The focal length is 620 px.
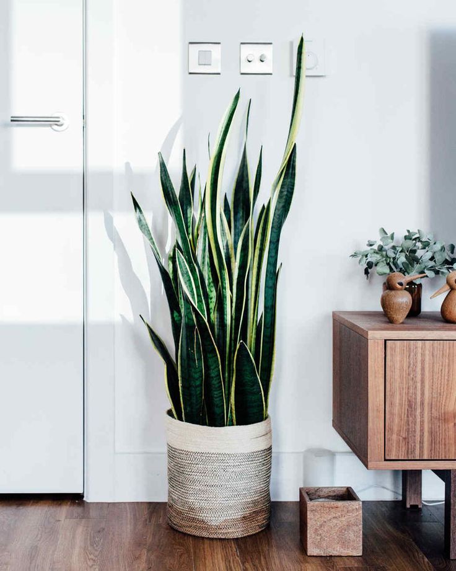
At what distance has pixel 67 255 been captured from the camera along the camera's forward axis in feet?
5.95

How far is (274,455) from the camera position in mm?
1839

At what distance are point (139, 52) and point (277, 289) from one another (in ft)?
2.59

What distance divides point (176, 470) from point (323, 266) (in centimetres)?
71

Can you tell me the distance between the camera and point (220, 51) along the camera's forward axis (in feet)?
5.87

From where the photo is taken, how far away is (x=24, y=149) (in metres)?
1.80

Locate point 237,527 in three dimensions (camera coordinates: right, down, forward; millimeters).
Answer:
(24, 606, 1563)

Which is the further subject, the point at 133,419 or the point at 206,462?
the point at 133,419

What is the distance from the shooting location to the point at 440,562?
1448mm

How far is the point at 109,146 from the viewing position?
1.78 meters

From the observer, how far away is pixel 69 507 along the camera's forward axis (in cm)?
177

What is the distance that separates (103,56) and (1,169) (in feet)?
1.44

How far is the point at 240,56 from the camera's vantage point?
5.87 ft

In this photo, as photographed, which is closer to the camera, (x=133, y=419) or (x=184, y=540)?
(x=184, y=540)

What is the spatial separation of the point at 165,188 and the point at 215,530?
0.87m

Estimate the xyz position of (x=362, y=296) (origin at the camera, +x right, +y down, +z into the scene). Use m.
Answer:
(0.39, 0.03, 1.84)

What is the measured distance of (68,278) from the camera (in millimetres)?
1819

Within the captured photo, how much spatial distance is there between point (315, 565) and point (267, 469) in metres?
0.26

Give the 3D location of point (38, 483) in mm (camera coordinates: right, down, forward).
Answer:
(-555, 580, 1830)

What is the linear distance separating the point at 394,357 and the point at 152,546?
74 centimetres
